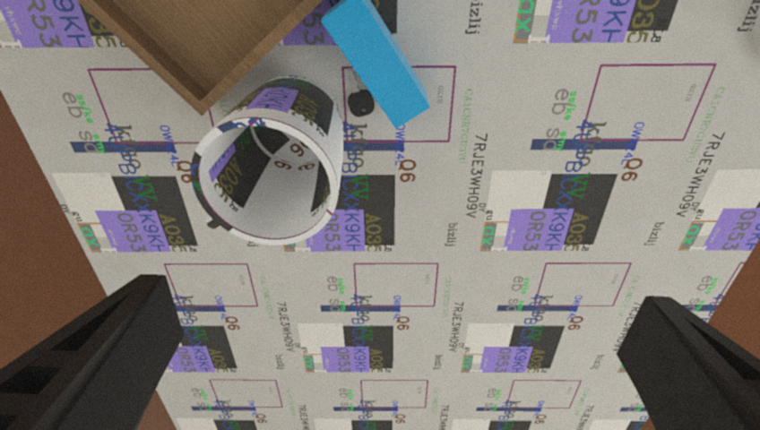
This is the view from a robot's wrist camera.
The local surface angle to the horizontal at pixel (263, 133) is 0 degrees.
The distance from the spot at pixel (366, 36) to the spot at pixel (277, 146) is 5.3 in.
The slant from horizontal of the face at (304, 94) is 86 degrees.
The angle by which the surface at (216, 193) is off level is 89 degrees.
